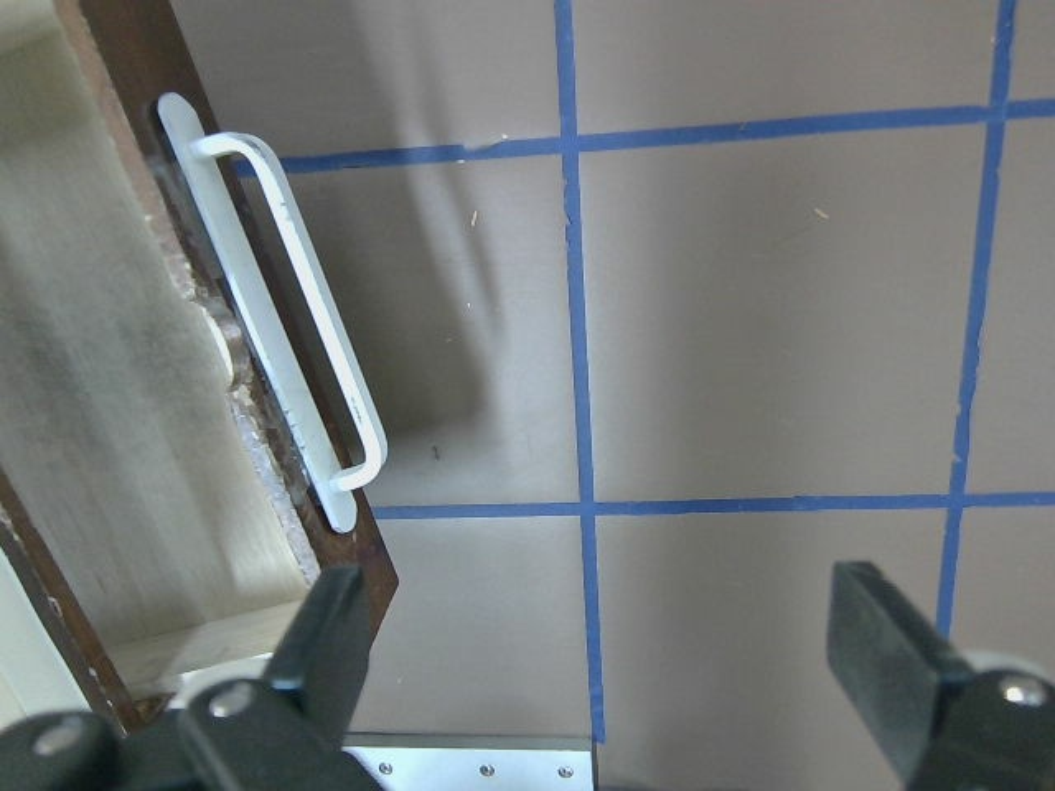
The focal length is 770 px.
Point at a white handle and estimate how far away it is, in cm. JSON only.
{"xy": [195, 149], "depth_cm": 31.5}
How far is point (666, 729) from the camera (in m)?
0.571
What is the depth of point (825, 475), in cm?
49.8
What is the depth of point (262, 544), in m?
0.406
